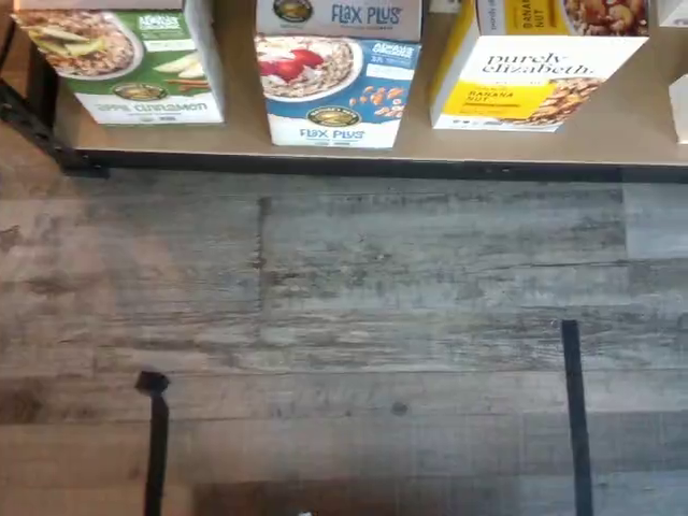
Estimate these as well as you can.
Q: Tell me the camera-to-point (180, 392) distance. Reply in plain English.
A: Its depth is about 71.4 cm.
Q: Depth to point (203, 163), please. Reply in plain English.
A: Its depth is about 71.2 cm.
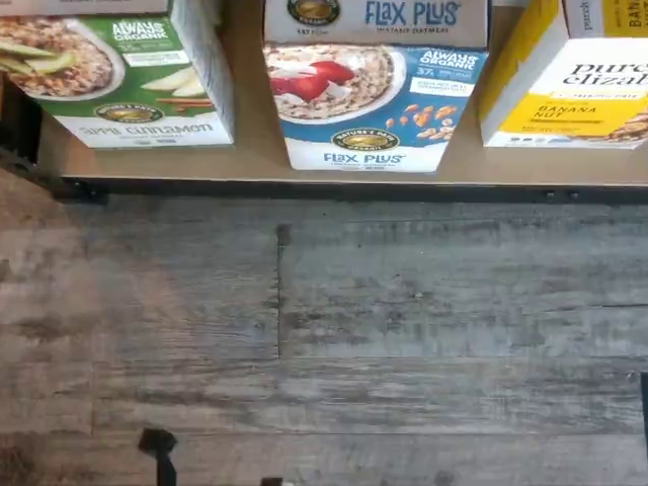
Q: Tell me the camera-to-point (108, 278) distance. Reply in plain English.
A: Its depth is about 60.8 cm.
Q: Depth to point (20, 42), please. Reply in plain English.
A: Its depth is about 35.7 cm.
